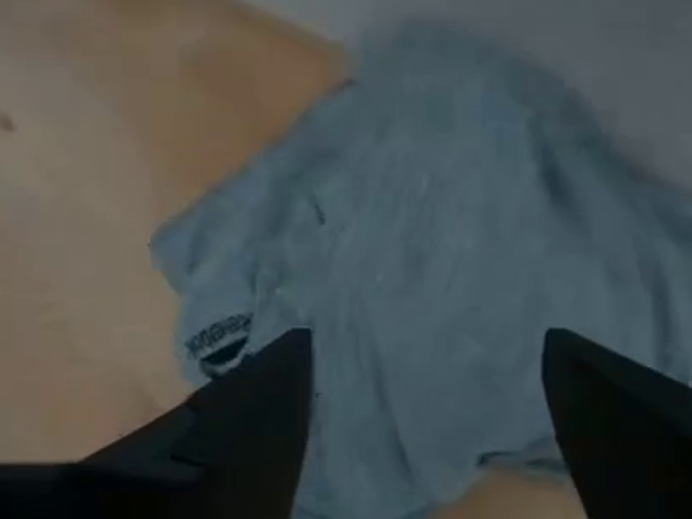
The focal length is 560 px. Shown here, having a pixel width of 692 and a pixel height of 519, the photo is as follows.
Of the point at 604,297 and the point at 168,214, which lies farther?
the point at 168,214

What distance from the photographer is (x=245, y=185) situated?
0.792 ft

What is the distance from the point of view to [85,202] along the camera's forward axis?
306 millimetres

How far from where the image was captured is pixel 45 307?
0.933 feet

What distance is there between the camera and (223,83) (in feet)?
1.072

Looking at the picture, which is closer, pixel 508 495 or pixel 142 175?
pixel 508 495

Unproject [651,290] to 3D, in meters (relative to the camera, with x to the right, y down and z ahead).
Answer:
(0.115, 0.012, 0.205)

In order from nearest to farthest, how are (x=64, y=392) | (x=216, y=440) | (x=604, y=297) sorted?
(x=216, y=440)
(x=604, y=297)
(x=64, y=392)

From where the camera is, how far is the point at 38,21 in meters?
0.364

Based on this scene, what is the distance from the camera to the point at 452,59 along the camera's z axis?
22.9 cm

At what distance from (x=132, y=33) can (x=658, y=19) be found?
296mm

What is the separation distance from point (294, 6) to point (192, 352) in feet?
0.728

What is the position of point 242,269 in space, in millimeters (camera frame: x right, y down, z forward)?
(-42, 4, 231)

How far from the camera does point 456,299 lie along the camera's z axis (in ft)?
0.599

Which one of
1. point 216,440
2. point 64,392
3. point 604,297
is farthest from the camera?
point 64,392

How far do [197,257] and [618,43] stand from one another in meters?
0.194

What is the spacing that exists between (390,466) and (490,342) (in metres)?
0.058

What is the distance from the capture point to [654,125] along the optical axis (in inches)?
8.92

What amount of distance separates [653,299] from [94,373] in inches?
9.63

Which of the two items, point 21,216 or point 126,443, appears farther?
point 21,216

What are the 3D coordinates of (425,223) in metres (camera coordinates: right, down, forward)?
(0.028, -0.013, 0.194)

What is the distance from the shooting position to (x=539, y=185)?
0.640 feet

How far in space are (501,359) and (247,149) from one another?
0.627 ft
